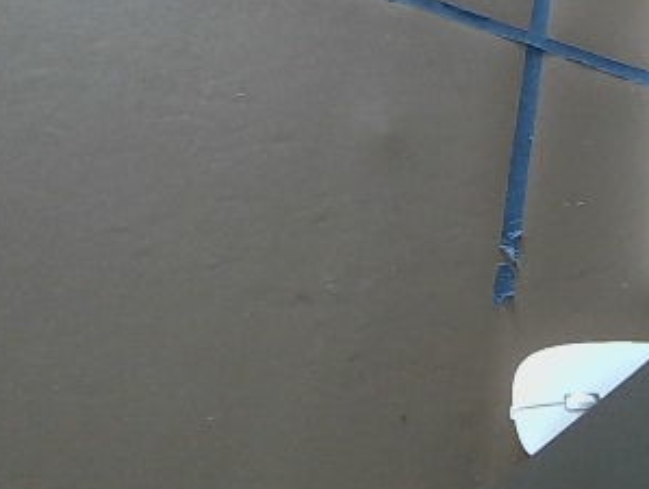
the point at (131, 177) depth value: 44.8cm.
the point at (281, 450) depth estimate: 40.7cm.
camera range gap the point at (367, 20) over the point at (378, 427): 9.6cm.
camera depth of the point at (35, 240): 42.6cm.
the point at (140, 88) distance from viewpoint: 46.9cm.
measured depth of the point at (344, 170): 47.2cm.
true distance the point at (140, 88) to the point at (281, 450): 17.8cm.
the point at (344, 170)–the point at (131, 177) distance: 9.5cm.
